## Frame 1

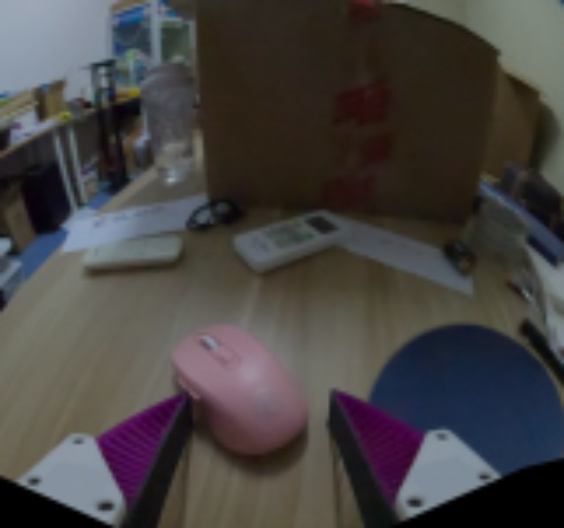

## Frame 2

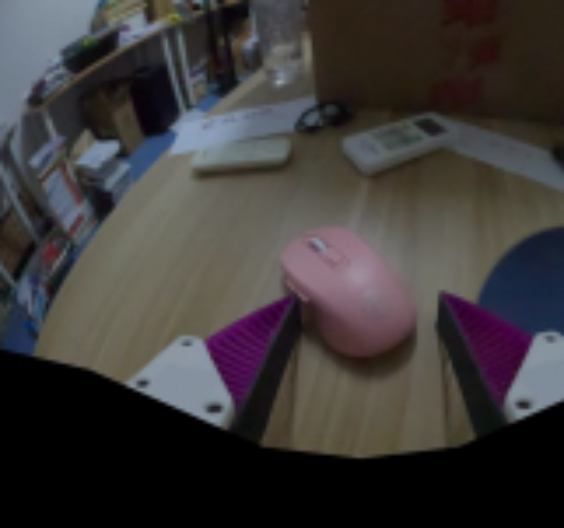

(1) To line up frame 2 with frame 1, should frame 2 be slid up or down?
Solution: down
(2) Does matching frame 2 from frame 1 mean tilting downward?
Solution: yes
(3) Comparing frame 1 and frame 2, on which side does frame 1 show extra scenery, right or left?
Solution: right
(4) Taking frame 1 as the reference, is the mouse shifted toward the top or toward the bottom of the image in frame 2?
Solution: toward the top
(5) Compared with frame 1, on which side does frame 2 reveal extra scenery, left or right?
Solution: left
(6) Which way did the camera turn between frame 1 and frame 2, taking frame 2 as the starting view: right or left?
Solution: right
